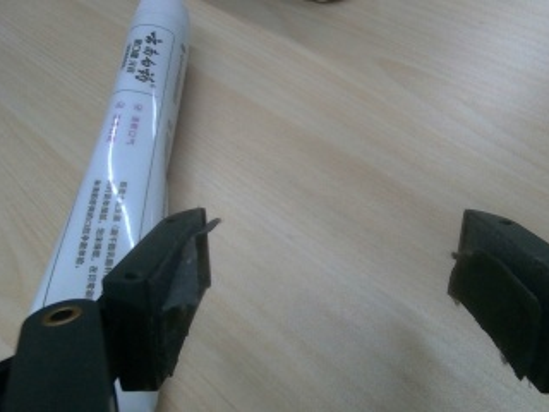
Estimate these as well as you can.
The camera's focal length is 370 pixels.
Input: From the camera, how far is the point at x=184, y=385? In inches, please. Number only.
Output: 4.9
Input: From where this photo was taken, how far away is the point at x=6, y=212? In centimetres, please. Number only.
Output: 16.6
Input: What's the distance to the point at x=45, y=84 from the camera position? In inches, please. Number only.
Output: 8.2
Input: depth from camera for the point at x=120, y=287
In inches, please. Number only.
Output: 2.5
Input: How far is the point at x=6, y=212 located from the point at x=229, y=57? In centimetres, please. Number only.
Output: 13.2
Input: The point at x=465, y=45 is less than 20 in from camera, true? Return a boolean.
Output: true
